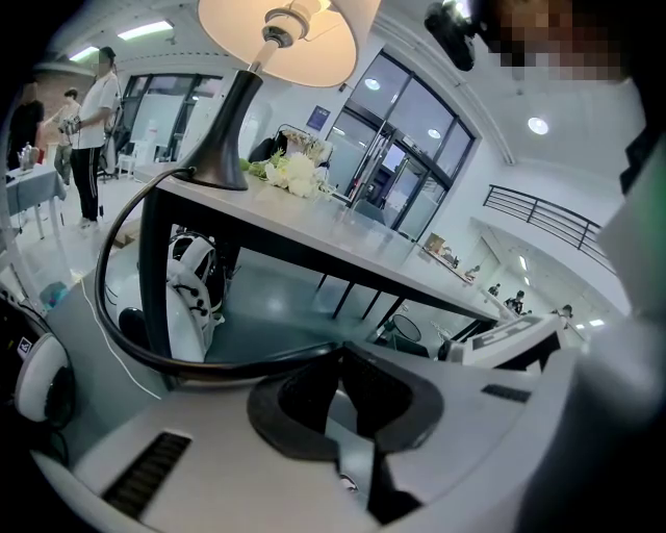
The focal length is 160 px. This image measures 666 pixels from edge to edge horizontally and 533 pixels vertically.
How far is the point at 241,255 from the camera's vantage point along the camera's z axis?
4.006ft

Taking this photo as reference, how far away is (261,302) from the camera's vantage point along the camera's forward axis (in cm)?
94.4

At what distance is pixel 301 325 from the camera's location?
3.104ft

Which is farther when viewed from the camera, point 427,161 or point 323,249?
point 427,161

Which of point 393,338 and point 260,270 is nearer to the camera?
point 393,338

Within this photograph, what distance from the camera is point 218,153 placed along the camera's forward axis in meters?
0.124

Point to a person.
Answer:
(100, 125)

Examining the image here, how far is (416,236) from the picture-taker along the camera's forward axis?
434.4cm

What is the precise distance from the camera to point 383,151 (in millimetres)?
2777

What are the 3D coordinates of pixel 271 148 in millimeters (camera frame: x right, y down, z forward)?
(-1055, -1980, 2163)

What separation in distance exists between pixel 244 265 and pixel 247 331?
1.936 feet

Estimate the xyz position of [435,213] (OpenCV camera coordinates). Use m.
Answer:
(2.867, -1.520, 3.938)

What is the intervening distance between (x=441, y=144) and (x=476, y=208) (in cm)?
199.7

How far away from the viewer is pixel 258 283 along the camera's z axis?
3.486ft

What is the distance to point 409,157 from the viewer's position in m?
3.160

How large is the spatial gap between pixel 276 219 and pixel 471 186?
5.419 m

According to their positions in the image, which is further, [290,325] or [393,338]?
[290,325]

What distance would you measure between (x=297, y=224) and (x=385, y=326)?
1178mm
